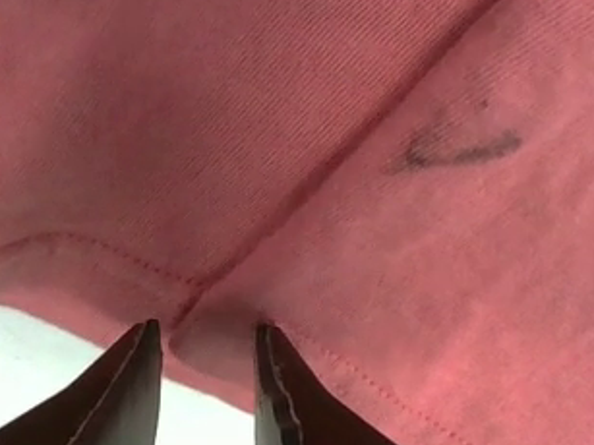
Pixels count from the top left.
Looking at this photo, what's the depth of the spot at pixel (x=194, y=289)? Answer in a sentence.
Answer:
The camera sees the spot at pixel (x=194, y=289) at a depth of 146 mm.
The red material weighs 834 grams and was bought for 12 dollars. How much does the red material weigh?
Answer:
The red material weighs 834 grams.
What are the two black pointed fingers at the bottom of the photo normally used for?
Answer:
Gripping and picking up things
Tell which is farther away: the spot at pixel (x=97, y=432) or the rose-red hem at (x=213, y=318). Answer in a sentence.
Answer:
Comparing the spot at pixel (x=97, y=432) with the rose-red hem at (x=213, y=318), the object at greater depth is the rose-red hem at (x=213, y=318).
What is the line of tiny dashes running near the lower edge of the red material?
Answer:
It is a line of stitching.
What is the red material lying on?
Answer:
The red material is lying on a white surface.
